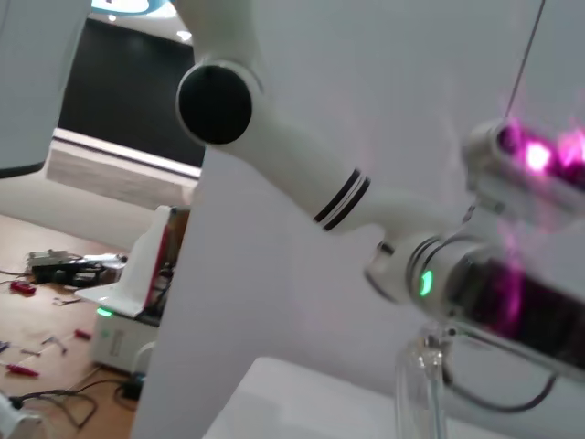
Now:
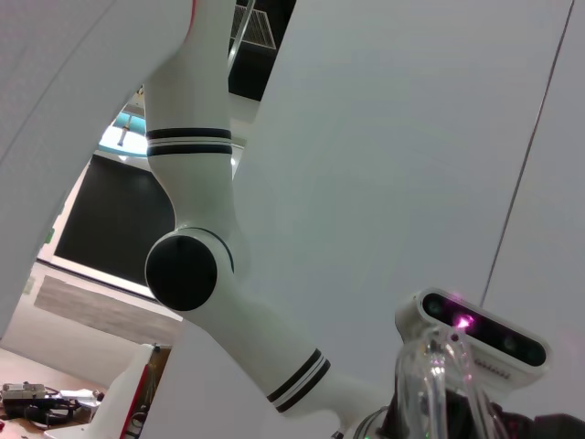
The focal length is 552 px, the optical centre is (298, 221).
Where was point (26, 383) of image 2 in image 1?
[50, 251]
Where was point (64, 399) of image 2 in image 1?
[89, 263]
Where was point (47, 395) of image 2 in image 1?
[72, 260]
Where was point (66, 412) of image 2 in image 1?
[93, 274]
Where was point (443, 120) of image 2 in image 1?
out of view
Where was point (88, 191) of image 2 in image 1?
[81, 58]
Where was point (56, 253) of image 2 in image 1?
[59, 125]
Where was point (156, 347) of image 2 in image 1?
[173, 209]
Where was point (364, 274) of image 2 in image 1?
[380, 116]
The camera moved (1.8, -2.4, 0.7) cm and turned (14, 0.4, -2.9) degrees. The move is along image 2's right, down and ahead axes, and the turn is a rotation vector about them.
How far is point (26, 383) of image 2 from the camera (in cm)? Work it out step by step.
Same point in image 1: (50, 251)
Lens distortion: small
Without the rotation = (50, 251) rotated by (-14, -0.4, 2.9) degrees = (30, 378)
Shift in y = 378 - 383 = -5 px, too small to triangulate
Depth ~ 296.4 cm
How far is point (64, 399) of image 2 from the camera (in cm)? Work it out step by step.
Same point in image 1: (89, 263)
Lens distortion: small
Without the rotation = (89, 263) rotated by (-14, -0.4, 2.9) degrees = (69, 393)
Shift in y = 393 - 399 = -6 px, too small to triangulate
Depth ~ 282.4 cm
